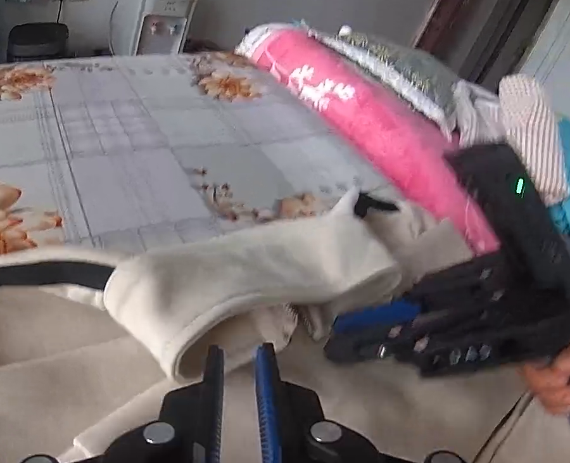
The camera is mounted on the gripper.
viewer distance to the grey floral sheet located at (104, 142) ... 333 millimetres
the surface at (124, 366) camera distance ... 183 millimetres
depth to the pink blanket located at (377, 130) ... 536 millimetres
